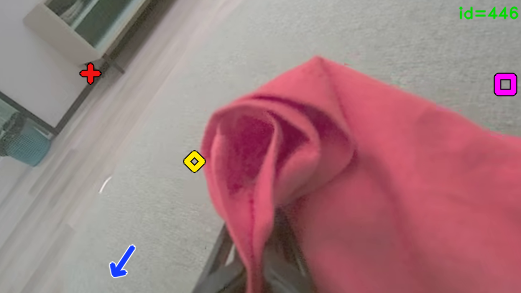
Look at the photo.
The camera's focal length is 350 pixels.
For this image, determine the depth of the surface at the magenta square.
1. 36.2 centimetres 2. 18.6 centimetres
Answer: 2
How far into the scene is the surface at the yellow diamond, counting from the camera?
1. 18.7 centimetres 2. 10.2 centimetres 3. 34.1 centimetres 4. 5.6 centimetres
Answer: 3
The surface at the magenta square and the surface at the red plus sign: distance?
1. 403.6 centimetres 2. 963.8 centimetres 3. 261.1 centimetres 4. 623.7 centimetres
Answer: 3
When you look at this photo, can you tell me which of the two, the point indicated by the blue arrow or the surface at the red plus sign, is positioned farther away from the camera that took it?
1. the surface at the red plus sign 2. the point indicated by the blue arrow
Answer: 1
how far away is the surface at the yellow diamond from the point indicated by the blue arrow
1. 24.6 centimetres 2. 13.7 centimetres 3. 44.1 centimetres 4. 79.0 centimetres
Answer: 2
